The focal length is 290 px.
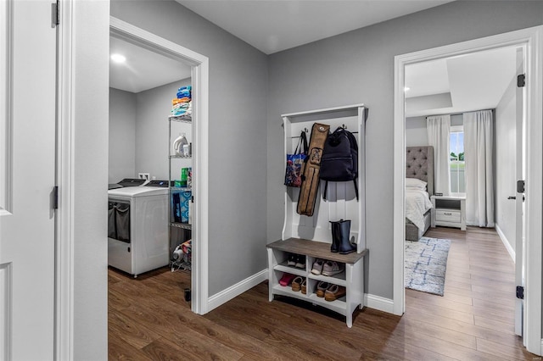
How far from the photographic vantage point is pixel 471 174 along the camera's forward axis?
5953 millimetres

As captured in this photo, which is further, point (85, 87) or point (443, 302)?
point (443, 302)

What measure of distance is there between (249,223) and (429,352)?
1.78 meters

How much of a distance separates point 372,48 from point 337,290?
210cm

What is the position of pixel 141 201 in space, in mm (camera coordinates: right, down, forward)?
(-1517, 242, 3367)

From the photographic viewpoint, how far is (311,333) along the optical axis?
2.14 m

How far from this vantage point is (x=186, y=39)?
2271 mm

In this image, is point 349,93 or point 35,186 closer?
point 35,186

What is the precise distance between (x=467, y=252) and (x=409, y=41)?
328cm

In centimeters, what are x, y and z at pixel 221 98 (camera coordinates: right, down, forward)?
(-45, -74, 260)

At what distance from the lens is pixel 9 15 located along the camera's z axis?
3.46 ft

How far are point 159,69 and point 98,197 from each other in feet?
9.28

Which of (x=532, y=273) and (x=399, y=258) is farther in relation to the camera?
(x=399, y=258)

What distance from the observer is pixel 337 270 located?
2486mm

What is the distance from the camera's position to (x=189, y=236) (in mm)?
3727

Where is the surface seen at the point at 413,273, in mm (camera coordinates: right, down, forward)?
(1635, 1069, 3326)

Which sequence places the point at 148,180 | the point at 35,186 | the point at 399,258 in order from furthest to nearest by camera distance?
the point at 148,180, the point at 399,258, the point at 35,186

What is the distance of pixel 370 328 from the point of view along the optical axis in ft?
7.22

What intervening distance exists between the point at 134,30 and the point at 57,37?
0.86m

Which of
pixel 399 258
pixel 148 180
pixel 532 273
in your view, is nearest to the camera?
pixel 532 273

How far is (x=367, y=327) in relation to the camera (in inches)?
87.1

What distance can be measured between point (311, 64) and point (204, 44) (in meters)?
1.06

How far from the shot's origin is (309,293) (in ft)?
8.18
